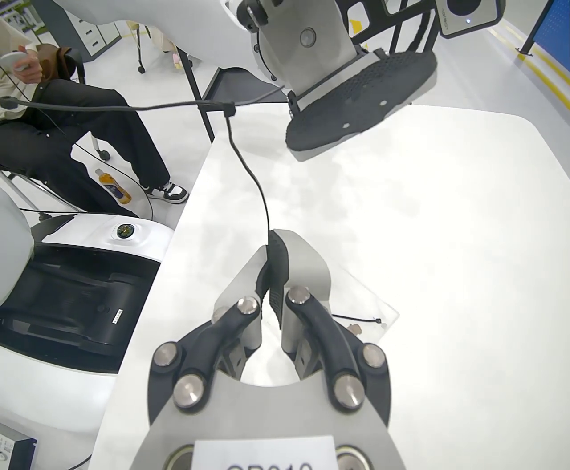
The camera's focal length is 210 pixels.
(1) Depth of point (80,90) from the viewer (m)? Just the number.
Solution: 0.698
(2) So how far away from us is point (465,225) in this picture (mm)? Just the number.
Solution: 251
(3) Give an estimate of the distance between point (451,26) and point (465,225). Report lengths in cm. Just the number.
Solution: 22.9
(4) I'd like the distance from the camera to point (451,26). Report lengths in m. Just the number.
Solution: 0.105
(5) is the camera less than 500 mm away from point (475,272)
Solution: Yes.
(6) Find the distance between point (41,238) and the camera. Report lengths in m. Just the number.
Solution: 0.597
